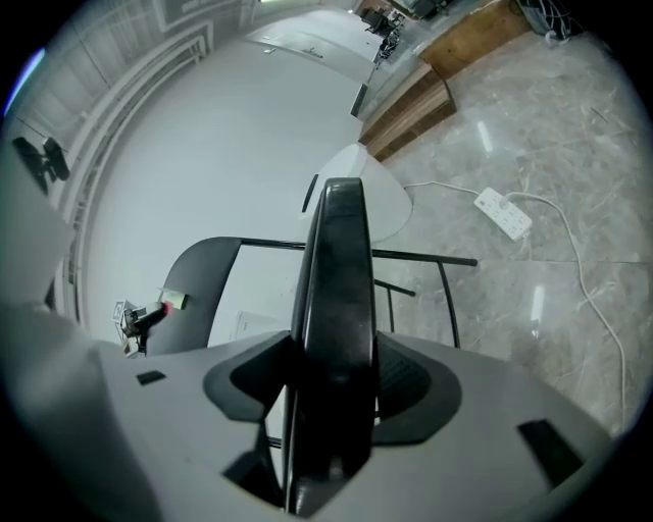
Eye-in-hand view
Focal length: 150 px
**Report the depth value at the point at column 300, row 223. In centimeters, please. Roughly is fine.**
Approximately 125 centimeters

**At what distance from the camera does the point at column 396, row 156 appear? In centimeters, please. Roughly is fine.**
Approximately 105 centimeters

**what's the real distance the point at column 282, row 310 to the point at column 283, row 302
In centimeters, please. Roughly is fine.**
Approximately 7 centimeters

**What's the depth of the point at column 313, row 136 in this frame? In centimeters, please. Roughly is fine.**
Approximately 129 centimeters

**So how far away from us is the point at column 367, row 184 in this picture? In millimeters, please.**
Approximately 620 millimeters

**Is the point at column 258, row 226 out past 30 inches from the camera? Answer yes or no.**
Yes

